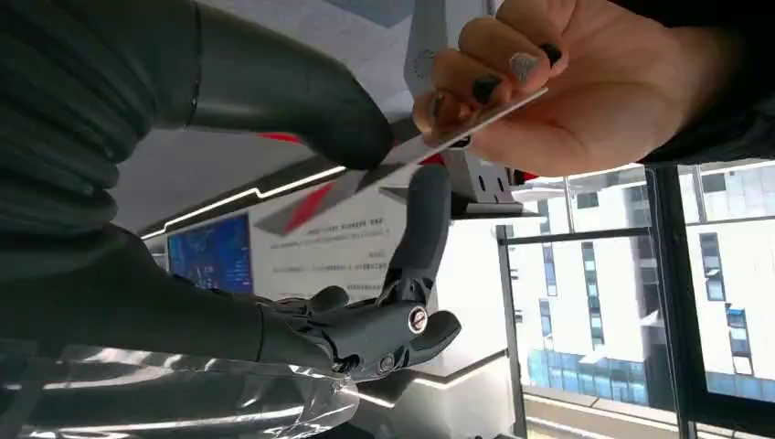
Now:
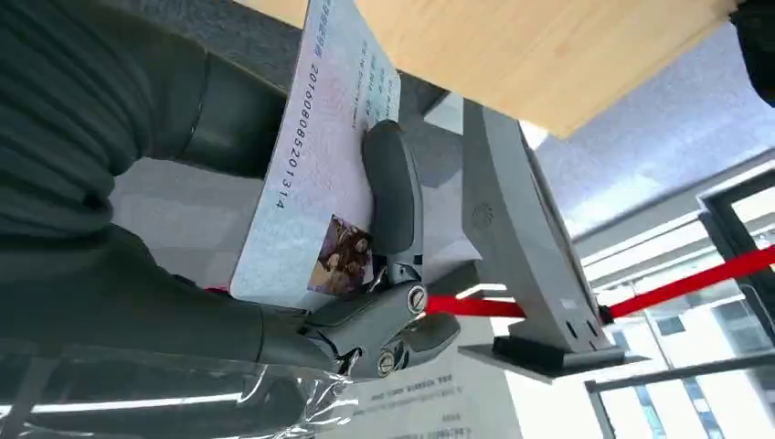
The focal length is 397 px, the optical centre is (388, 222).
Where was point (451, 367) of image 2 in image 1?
[382, 211]
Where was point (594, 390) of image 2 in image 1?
[503, 243]
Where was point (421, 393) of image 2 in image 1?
[353, 232]
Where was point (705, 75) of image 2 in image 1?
out of view
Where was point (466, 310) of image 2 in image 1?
hidden
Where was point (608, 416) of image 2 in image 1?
[509, 264]
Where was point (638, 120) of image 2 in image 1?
out of view
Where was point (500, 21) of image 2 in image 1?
out of view
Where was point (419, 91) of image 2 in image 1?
out of view
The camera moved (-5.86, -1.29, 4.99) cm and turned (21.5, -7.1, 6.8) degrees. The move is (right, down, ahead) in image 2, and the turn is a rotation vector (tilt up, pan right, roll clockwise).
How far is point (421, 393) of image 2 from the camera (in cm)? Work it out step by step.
Match in image 1: (353, 232)
Lens distortion: small
Corrected for the turn = (353, 232) rotated by (-21.5, 7.1, -6.8) degrees = (413, 391)
Disparity in x = 413 - 421 = -8 px, too small to triangulate
Depth: about 362.1 cm
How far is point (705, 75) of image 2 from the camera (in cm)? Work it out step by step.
Match in image 1: out of view, so can't triangulate
Depth: about 171.6 cm
